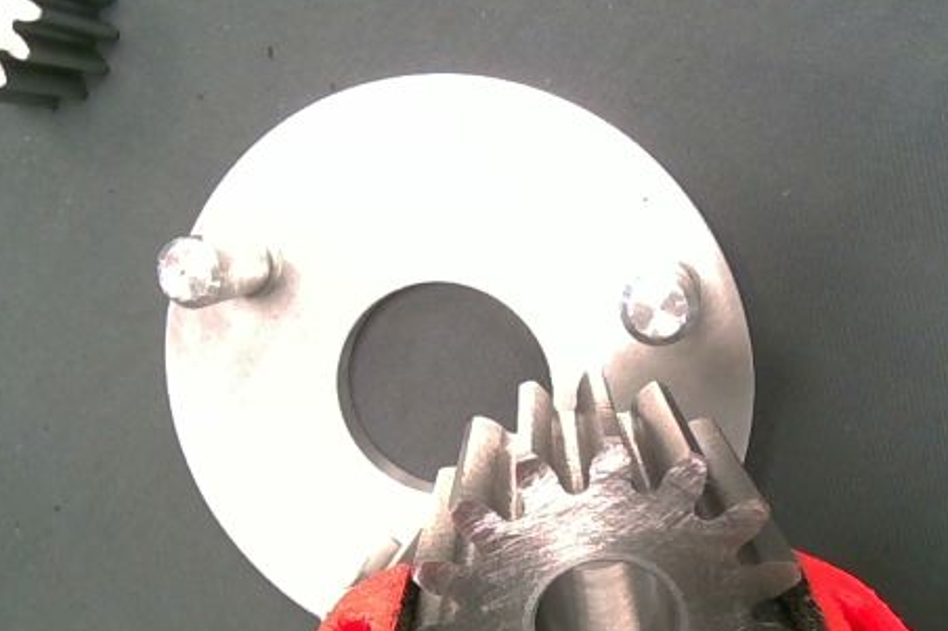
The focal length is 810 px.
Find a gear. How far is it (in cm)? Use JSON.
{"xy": [598, 560], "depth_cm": 8.1}
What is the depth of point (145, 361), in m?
0.201
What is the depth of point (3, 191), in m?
0.197
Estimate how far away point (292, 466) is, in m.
0.197
